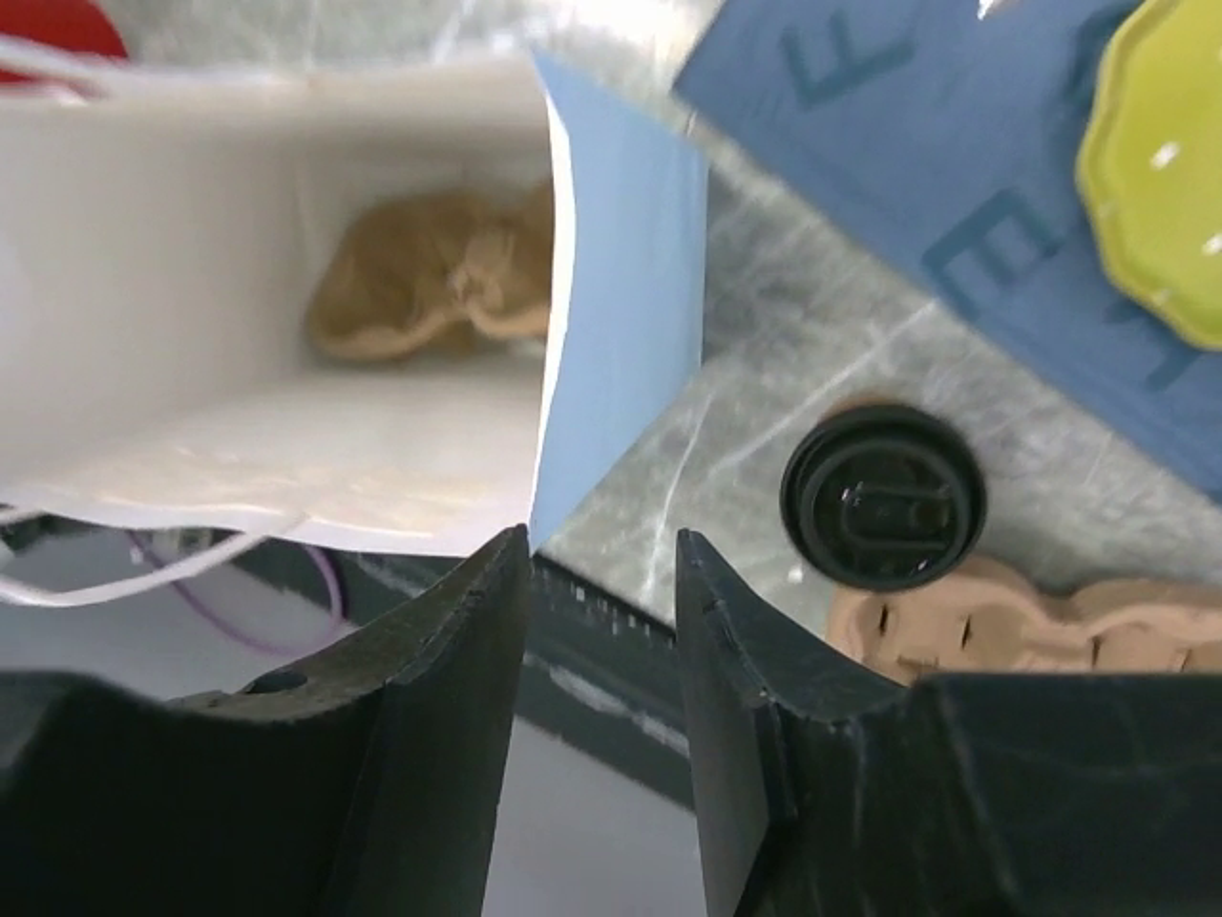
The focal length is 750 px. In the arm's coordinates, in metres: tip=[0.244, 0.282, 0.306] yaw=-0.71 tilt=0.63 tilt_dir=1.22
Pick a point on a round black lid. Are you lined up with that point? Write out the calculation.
Round black lid: at (884, 497)
Going straight down, the gripper lands at: (751, 345)
Gap right in the image: about 0.069 m
Gap up in the image: about -0.048 m
Image right, in the arm's axes = (cos(yaw), sin(yaw)) = (cos(-0.71), sin(-0.71)) = (0.758, -0.652)
Image up, in the arm's axes = (-sin(yaw), cos(yaw)) = (0.652, 0.758)
Move = gap right * image right + gap up * image up = 0.069 * (0.758, -0.652) + (-0.048) * (0.652, 0.758) = (0.021, -0.081) m
New position = tip + move = (0.244, 0.282) + (0.021, -0.081) = (0.265, 0.201) m
Distance to move = sqrt(0.021^2 + (-0.081)^2) = 0.084 m
Lined up (within 0.02 m)? 0.084 >= 0.02, so no
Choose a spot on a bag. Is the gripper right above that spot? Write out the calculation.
Bag: at (180, 205)
Going straight down, the gripper lands at: (751, 345)
Gap right in the image: about -0.226 m
Gap up in the image: about 0.072 m
Image right, in the arm's axes = (cos(yaw), sin(yaw)) = (cos(-0.71), sin(-0.71)) = (0.758, -0.652)
Image up, in the arm's axes = (-sin(yaw), cos(yaw)) = (0.652, 0.758)
Move = gap right * image right + gap up * image up = -0.226 * (0.758, -0.652) + 0.072 * (0.652, 0.758) = (-0.124, 0.202) m
New position = tip + move = (0.244, 0.282) + (-0.124, 0.202) = (0.120, 0.484) m
Distance to move = sqrt((-0.124)^2 + 0.202^2) = 0.237 m
Lined up (within 0.02 m)? 0.237 >= 0.02, so no
